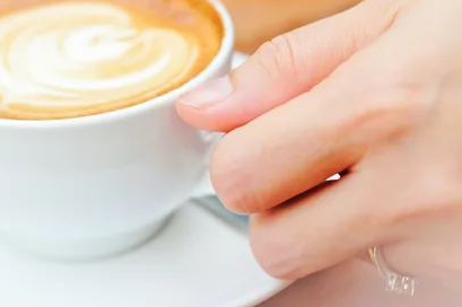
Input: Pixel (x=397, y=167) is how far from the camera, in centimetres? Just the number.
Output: 24.0
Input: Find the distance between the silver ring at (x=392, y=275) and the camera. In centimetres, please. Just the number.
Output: 26.5
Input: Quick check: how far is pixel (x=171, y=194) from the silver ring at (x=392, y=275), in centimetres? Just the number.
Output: 5.0
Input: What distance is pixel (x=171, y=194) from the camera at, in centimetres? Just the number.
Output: 27.1
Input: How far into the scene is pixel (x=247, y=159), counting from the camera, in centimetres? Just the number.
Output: 24.6
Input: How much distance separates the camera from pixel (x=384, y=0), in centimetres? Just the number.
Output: 26.0
